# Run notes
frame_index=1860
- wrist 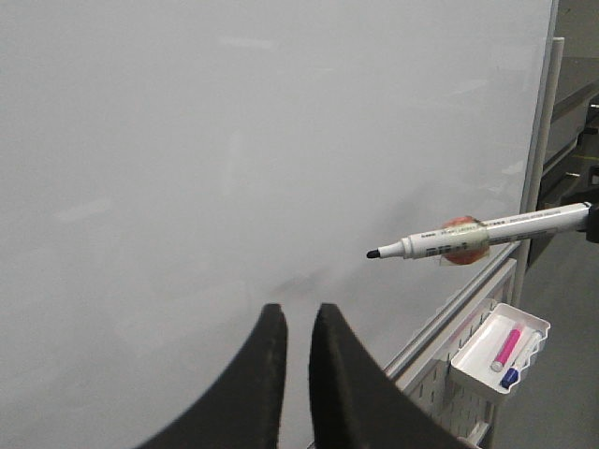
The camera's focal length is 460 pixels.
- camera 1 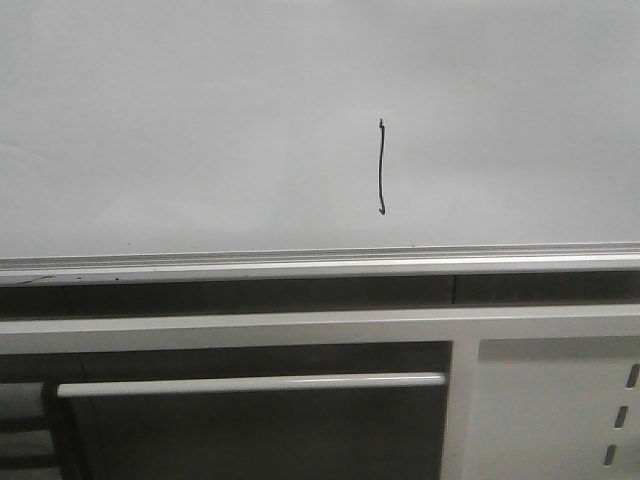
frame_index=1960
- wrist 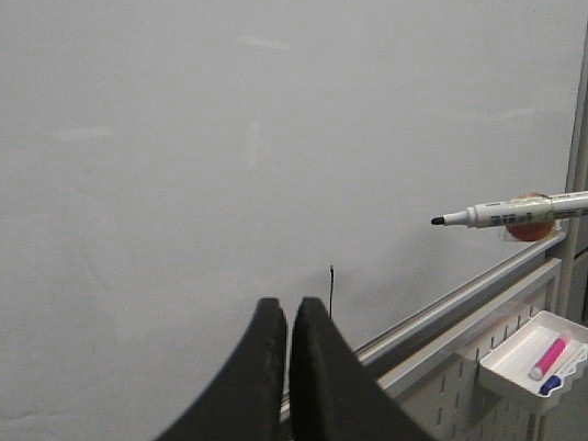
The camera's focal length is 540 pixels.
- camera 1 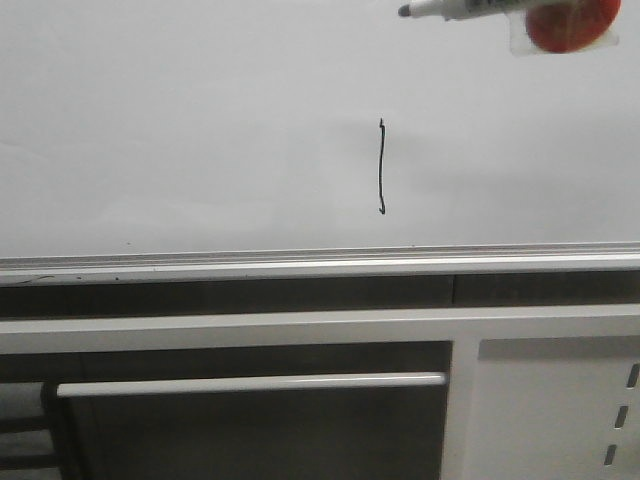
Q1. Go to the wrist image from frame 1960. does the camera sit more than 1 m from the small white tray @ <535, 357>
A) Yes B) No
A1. B

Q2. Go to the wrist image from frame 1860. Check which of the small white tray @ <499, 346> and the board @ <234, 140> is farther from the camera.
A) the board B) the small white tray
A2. B

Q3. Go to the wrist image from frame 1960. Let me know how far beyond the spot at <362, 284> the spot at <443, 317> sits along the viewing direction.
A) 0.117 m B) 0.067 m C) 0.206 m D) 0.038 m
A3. A

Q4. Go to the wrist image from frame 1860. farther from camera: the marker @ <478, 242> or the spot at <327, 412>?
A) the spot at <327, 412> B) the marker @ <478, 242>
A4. B

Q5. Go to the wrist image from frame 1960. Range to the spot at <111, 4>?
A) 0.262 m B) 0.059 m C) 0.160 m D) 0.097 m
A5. A

